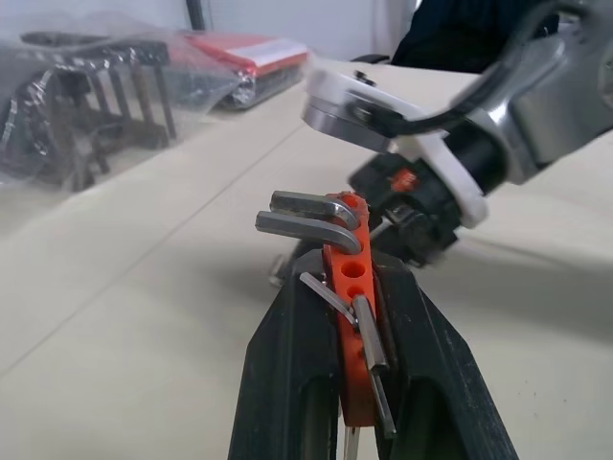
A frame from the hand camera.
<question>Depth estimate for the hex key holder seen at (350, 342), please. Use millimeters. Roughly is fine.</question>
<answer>65 mm.</answer>
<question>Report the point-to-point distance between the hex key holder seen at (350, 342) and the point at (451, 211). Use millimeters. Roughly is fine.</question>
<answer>131 mm.</answer>
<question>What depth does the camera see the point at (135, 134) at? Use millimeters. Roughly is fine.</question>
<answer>364 mm.</answer>
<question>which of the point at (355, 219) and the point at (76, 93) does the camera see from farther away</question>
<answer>The point at (76, 93).</answer>
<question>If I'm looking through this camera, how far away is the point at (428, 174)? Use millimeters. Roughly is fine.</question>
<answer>175 mm.</answer>
